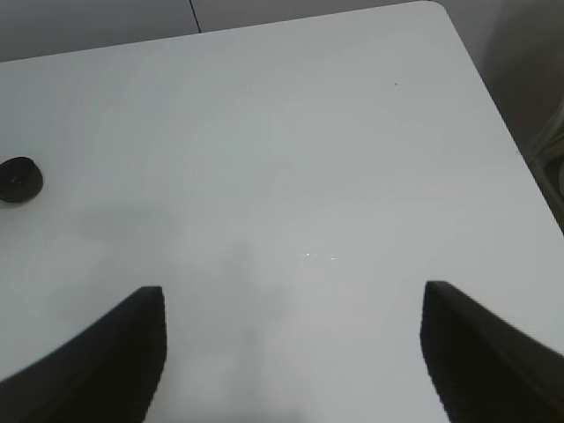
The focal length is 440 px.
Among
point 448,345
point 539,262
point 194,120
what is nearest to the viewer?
point 448,345

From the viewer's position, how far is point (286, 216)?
41.3cm

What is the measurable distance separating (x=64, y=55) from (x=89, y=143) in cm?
17.3

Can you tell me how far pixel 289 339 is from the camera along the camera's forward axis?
1.138 ft

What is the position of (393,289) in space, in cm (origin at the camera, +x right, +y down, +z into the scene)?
(2.8, 2.3, 11.0)

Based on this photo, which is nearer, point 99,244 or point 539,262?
point 539,262

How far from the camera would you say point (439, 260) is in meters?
0.377

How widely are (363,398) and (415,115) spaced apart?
295mm

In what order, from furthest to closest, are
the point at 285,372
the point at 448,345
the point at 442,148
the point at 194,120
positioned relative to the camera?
the point at 194,120, the point at 442,148, the point at 285,372, the point at 448,345

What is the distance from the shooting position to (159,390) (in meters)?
0.081

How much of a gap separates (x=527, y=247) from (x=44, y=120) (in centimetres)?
51.5

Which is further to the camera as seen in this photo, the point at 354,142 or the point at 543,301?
the point at 354,142

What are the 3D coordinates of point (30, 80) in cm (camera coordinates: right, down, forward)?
(-31.3, -14.4, 55.3)

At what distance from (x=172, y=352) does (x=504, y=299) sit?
33.5cm

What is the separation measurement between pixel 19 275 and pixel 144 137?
180mm

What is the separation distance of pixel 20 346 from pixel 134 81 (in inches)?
12.58

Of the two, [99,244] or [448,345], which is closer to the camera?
[448,345]

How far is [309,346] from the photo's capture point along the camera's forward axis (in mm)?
343

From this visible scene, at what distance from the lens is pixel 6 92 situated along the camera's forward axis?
1.775 feet

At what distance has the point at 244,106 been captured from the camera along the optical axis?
50.3 cm

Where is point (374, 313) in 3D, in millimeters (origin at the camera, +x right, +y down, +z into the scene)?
(74, 93, 354)

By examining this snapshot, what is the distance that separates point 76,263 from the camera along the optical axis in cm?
39.9

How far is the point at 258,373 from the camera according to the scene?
33.4 cm
